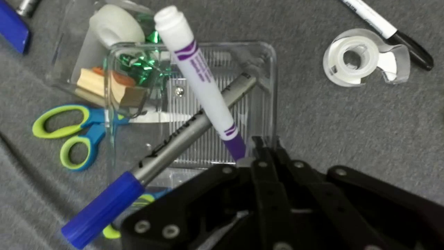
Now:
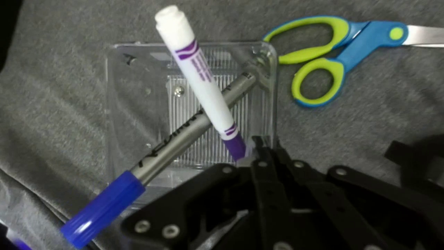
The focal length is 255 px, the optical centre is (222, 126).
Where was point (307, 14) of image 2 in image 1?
hidden
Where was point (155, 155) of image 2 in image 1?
moved
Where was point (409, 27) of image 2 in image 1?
hidden
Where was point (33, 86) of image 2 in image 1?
out of view
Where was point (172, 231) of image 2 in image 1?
on the gripper
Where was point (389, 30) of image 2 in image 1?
hidden
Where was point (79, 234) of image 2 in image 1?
moved
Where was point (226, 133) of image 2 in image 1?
moved
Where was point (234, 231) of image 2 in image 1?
on the gripper
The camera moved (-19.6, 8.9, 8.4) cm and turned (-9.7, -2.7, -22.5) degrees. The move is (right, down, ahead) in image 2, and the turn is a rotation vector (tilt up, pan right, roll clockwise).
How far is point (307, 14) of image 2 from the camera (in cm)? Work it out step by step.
Match in image 1: hidden, so can't triangulate
Estimated depth ≈ 24.2 cm
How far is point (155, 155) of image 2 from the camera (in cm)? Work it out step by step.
Match in image 1: it moved, so can't triangulate
Estimated depth ≈ 16.6 cm
